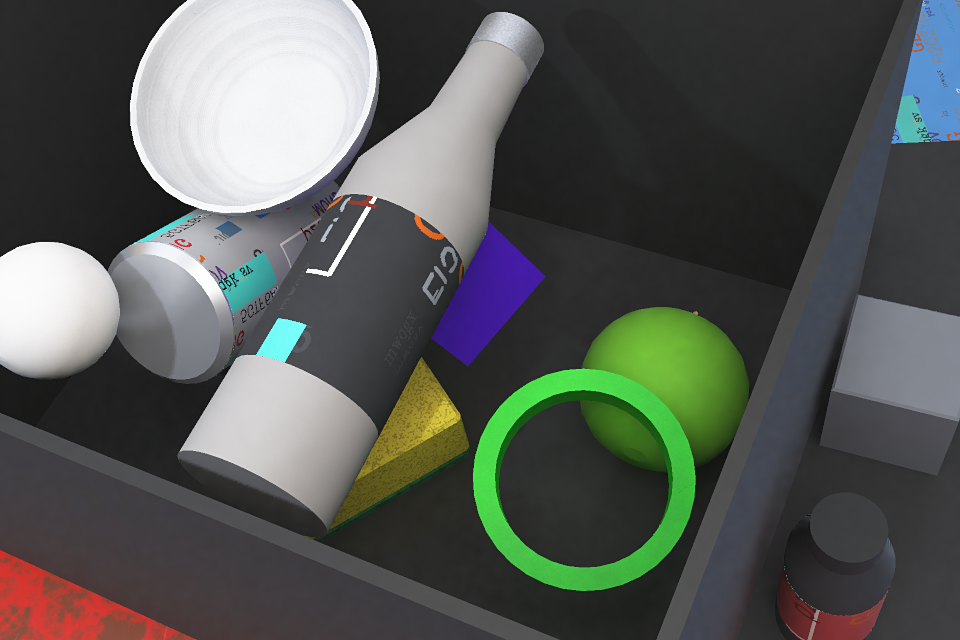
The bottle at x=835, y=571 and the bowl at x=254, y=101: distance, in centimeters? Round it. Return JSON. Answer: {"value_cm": 33}
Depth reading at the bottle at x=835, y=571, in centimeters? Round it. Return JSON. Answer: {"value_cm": 47}
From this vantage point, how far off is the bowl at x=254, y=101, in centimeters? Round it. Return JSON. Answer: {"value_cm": 56}
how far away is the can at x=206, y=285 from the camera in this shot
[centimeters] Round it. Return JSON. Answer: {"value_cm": 49}
